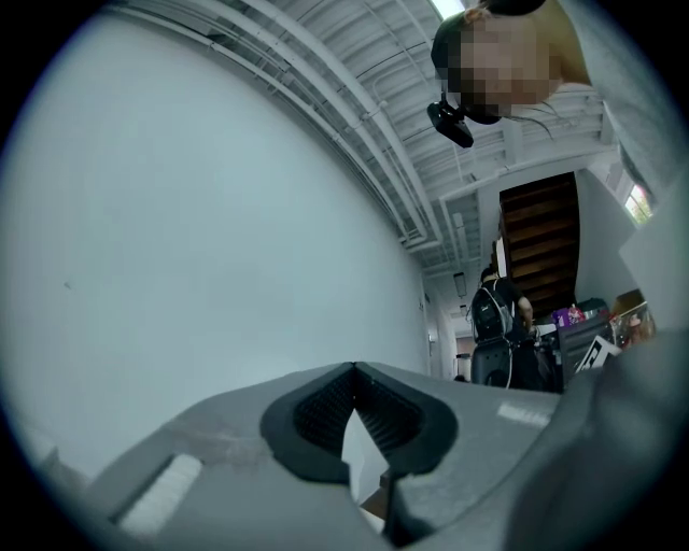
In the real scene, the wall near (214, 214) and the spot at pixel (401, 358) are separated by 1.46 meters, point to point.
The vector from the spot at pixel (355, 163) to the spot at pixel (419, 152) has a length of 0.66 meters.
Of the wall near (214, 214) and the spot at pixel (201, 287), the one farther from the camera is the wall near (214, 214).
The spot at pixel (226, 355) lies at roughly 0.36 meters from the camera.
